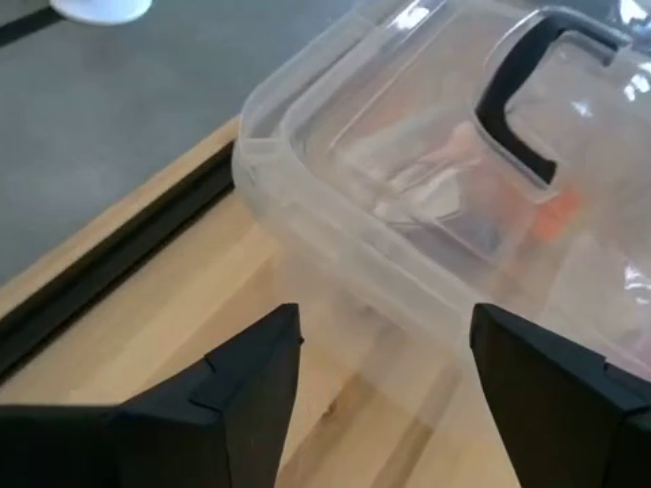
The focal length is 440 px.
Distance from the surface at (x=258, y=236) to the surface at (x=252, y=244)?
0.3 inches.
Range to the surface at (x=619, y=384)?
2.5 inches.
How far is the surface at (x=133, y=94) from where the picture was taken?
50.3 inches.
